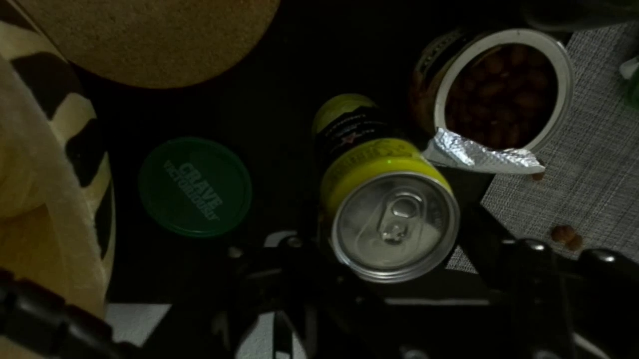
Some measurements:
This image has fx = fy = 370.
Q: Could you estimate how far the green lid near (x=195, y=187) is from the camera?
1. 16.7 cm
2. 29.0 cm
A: 2
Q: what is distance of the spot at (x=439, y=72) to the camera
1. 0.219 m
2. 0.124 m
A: 1
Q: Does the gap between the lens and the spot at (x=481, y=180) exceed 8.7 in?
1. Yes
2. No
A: 1
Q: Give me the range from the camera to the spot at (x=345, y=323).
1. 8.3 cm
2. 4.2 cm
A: 1
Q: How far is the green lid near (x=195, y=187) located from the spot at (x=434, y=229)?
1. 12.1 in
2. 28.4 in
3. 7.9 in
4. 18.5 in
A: 3
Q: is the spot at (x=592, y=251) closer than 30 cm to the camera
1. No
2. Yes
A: 2
